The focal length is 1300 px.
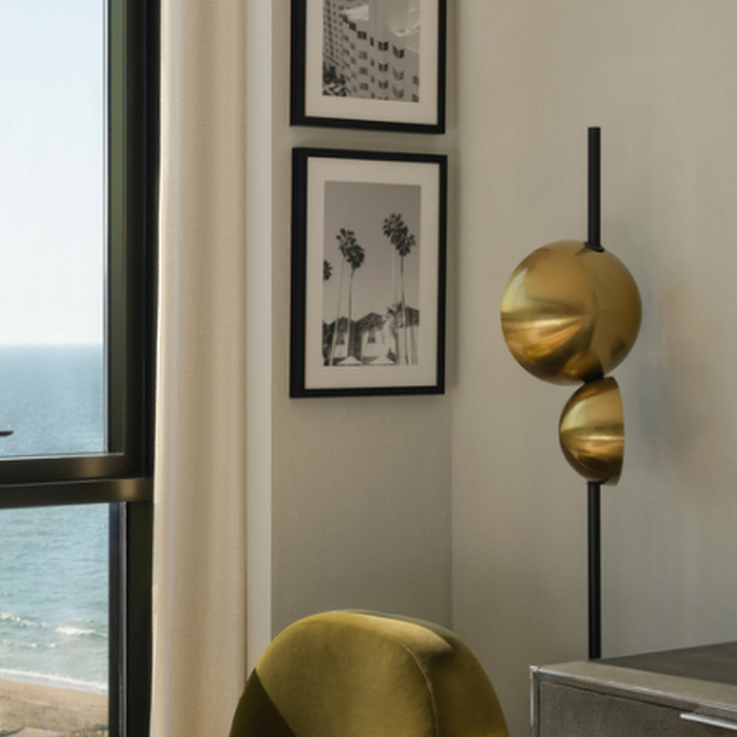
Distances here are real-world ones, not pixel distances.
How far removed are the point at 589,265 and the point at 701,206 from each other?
0.29m

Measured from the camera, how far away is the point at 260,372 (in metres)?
2.91

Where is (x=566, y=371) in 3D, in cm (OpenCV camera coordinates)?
(36, 1, 238)

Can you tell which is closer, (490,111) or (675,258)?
(675,258)

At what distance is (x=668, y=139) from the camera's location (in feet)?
8.39

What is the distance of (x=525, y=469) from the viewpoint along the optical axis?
9.56ft

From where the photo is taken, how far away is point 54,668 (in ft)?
9.47

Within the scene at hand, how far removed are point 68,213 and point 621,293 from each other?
1307mm

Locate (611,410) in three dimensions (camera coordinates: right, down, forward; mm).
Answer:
(440, 77, 2366)

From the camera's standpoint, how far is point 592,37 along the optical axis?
2.75m

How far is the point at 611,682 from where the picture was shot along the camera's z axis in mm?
1972

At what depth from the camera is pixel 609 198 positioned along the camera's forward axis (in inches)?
106

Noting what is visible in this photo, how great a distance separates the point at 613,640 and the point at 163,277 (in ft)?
4.10

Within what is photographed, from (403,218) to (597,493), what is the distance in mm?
866

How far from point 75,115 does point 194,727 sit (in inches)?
56.0

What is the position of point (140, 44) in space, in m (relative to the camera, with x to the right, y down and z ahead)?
(-0.53, -0.76, 3.04)

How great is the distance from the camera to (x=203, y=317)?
293 centimetres

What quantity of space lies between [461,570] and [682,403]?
803 mm

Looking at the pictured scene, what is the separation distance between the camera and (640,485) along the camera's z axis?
2.62 meters

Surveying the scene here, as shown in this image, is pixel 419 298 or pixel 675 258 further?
pixel 419 298

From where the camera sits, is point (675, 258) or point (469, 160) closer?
point (675, 258)
